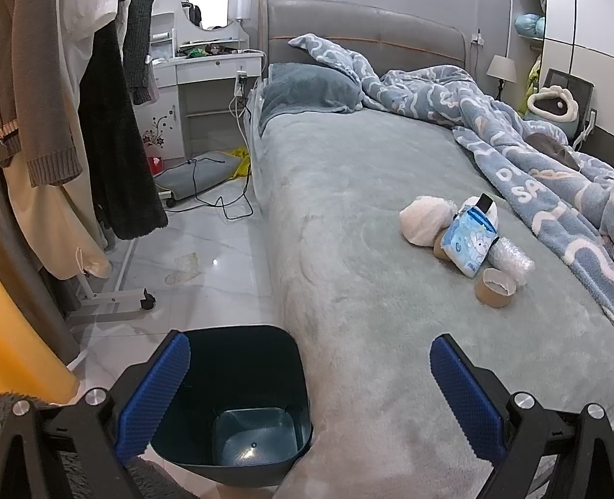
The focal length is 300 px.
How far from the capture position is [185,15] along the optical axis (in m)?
1.33

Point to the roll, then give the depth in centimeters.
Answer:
[496,288], 27.3 centimeters

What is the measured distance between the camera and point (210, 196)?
1.39 metres

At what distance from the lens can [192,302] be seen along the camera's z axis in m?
0.86

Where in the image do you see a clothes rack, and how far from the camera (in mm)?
(107, 297), 763 mm

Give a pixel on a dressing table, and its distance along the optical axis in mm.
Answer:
[207,86], 1602 mm

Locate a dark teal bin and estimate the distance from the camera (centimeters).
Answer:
(232, 396), 55.7 centimeters

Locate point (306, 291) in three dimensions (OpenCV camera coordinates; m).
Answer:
(-0.001, 0.053, 0.377)

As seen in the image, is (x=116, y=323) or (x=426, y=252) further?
(x=116, y=323)

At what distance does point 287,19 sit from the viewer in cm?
141.5

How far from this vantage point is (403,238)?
0.38 metres

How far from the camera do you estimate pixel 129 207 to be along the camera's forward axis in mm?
604

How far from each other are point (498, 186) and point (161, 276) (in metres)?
1.00

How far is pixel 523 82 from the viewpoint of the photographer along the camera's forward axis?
1953mm

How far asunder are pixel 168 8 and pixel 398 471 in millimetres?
2177

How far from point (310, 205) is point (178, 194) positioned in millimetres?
1052

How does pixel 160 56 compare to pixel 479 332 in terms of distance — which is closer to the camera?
pixel 479 332

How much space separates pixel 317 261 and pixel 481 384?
31.3cm

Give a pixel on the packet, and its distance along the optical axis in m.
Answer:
[470, 244], 0.320 m

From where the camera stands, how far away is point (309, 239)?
427 mm

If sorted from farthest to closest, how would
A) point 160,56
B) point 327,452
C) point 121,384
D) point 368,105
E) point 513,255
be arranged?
point 160,56, point 368,105, point 513,255, point 327,452, point 121,384

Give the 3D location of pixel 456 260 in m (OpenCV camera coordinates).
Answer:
(0.168, 0.013, 0.311)
